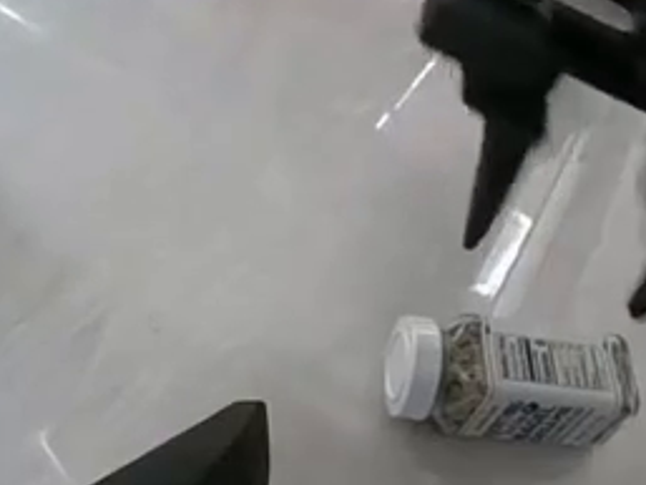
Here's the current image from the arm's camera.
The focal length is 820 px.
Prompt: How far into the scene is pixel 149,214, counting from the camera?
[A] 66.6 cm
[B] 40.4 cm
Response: B

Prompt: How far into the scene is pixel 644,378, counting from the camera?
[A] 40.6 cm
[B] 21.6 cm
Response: A

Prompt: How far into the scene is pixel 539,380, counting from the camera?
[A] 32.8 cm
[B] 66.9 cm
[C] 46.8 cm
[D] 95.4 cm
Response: A

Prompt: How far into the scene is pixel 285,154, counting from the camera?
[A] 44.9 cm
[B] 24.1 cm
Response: A

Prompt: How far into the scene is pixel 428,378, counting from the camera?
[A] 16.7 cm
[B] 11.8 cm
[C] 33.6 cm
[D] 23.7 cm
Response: C

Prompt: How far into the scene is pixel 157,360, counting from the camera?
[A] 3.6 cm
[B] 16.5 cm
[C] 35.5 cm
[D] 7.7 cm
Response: C

